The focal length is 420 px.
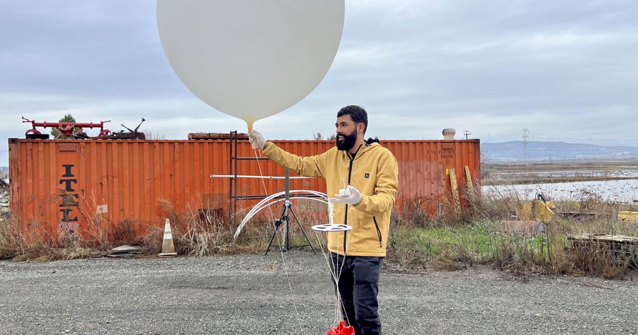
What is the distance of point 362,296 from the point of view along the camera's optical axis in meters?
2.53

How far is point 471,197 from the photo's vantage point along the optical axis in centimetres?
1032

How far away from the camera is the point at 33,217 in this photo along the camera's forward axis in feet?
26.3

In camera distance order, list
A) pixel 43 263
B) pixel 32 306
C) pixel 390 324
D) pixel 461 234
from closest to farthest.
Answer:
pixel 390 324 → pixel 32 306 → pixel 43 263 → pixel 461 234

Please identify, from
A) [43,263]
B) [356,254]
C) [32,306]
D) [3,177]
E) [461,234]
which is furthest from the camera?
[3,177]

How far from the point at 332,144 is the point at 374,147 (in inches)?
273

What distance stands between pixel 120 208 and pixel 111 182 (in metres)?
0.55

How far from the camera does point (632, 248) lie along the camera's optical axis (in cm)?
543

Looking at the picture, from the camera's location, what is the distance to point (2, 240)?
7320 millimetres

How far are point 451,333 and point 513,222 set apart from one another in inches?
171

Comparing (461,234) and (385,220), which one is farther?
(461,234)

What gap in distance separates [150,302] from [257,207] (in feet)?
12.6

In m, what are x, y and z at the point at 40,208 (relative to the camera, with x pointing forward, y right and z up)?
(8.12, -5.36, -0.79)

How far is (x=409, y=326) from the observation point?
3.84 m

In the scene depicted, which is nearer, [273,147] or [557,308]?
[273,147]

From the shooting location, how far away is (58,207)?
8180mm

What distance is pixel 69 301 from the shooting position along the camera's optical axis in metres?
4.73

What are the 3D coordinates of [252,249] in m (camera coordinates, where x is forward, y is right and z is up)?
(7.08, -1.11, -1.38)

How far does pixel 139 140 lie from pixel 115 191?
1121 millimetres

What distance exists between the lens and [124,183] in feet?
28.2

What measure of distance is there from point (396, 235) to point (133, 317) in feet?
14.6

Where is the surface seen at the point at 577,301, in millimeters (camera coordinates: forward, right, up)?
(4469, 2736, -1417)
